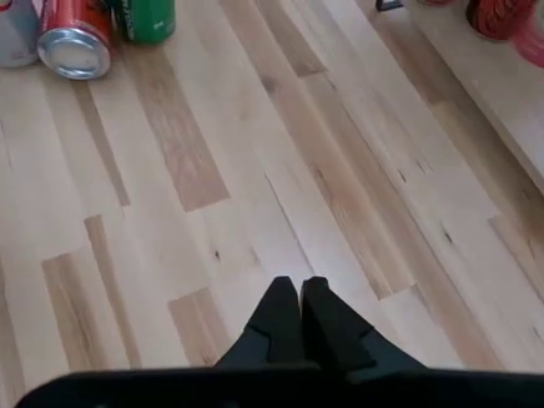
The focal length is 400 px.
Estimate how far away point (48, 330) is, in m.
0.326
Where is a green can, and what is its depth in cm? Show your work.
Pixel: (146, 26)
Edges: (116, 22), (174, 22)
Apparent size = 174 − 116 = 58 px
Actual size ≈ 6.0 cm
Depth = focal length × actual size / apparent size = 400 × 6.0 / 58 = 41.4 cm
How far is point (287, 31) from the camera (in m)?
0.489
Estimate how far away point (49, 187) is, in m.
0.374
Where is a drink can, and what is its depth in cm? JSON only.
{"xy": [498, 18], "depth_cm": 43.4}
